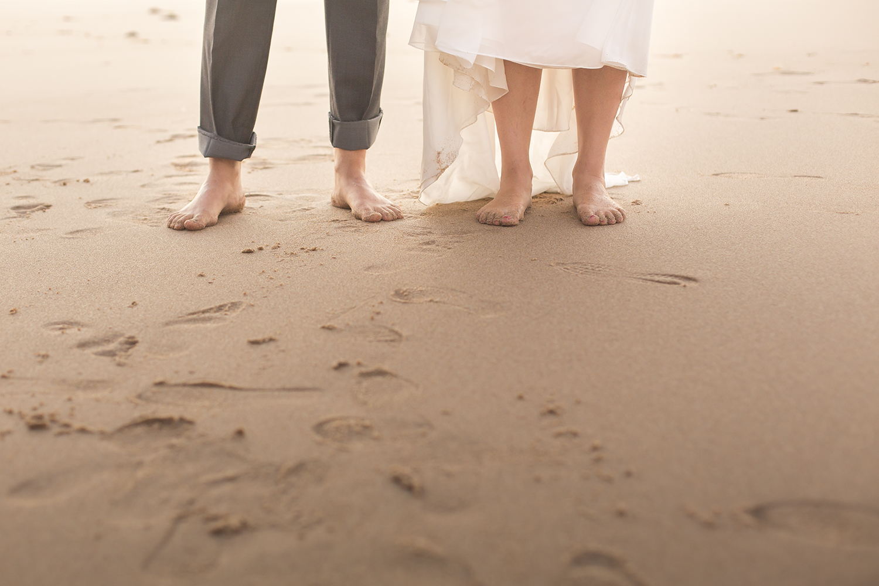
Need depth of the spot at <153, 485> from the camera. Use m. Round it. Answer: It's about 1.5 m away.
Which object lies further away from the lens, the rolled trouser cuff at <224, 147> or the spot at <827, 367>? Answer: Farther: the rolled trouser cuff at <224, 147>
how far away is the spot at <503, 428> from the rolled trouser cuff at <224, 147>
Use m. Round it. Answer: Straight line: 1.4 m.
